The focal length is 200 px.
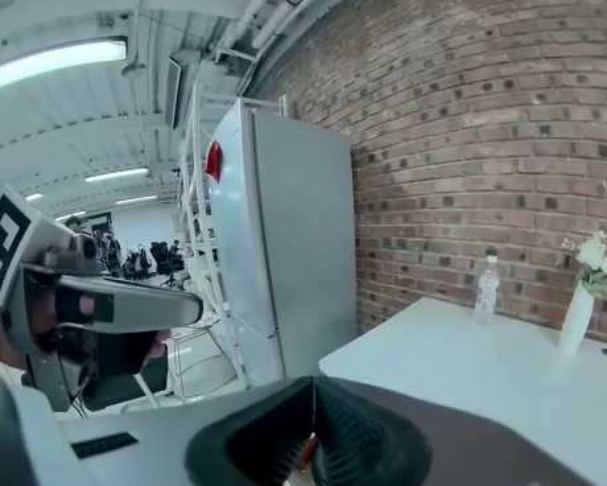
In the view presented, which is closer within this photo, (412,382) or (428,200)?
(412,382)

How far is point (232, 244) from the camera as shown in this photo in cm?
79.6

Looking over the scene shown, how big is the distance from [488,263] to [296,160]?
74.2 centimetres

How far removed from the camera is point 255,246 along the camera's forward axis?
656 mm

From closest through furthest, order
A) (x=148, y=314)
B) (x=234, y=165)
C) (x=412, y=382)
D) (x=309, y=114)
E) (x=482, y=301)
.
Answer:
(x=148, y=314) → (x=412, y=382) → (x=482, y=301) → (x=234, y=165) → (x=309, y=114)

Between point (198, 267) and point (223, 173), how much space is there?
4.431ft

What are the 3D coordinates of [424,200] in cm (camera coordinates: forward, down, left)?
(73.3, -18.6, -48.0)

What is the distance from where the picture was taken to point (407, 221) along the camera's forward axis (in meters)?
0.804

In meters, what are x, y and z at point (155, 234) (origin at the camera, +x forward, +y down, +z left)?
(4.684, -0.338, 3.882)

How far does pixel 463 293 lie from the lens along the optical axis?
24.37 inches

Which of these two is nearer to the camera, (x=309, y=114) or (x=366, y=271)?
(x=366, y=271)

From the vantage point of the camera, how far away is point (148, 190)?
455.2 cm

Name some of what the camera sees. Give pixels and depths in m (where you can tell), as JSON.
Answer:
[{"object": "desk", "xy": [531, 414]}, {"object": "bottle", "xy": [484, 284], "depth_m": 0.469}]

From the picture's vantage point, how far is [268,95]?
1.611 metres

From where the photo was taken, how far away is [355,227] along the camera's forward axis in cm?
104.2

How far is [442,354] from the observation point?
395mm

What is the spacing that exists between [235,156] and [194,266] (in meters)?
1.927

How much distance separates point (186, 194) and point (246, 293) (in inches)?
61.48
